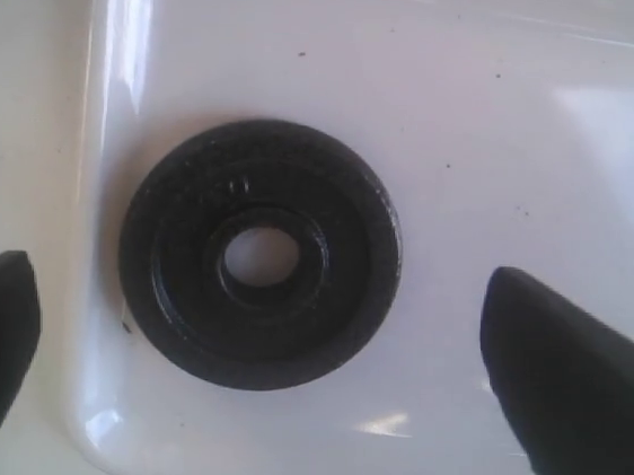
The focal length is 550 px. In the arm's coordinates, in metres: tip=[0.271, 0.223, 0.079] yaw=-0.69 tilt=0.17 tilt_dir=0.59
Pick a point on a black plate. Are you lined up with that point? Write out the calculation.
Black plate: pixel (262, 256)
Where the gripper would land: (256, 236)
Offset right in the picture ≈ 0.002 m
Offset up in the picture ≈ -0.007 m
Picture right, in the arm's axes = (cos(yaw), sin(yaw)) = (cos(-0.69), sin(-0.69)) = (0.771, -0.637)
Picture up, in the arm's axes = (-sin(yaw), cos(yaw)) = (0.637, 0.771)
Move = offset right × picture right + offset up × picture up = 0.002 × (0.771, -0.637) + (-0.007) × (0.637, 0.771) = (-0.003, -0.007) m
Target = tip + move = (0.271, 0.223) + (-0.003, -0.007) = (0.268, 0.216) m
Length of the move = √((-0.003)² + (-0.007)²) = 0.008 m
Lined up (within 0.02 m)? 0.008 < 0.02, so yes
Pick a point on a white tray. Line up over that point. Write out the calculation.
White tray: pixel (477, 80)
Where the gripper would land: (256, 236)
Offset right in the picture ≈ 0.071 m
Offset up in the picture ≈ 0.054 m
Picture right, in the arm's axes = (cos(yaw), sin(yaw)) = (cos(-0.69), sin(-0.69)) = (0.771, -0.637)
Picture up, in the arm's axes = (-sin(yaw), cos(yaw)) = (0.637, 0.771)
Move = offset right × picture right + offset up × picture up = 0.071 × (0.771, -0.637) + 0.054 × (0.637, 0.771) = (0.089, -0.004) m
Target = tip + move = (0.271, 0.223) + (0.089, -0.004) = (0.360, 0.219) m
Length of the move = √(0.089² + (-0.004)²) = 0.089 m
Lined up already (within 0.02 m)? 0.089 ≥ 0.02, so no
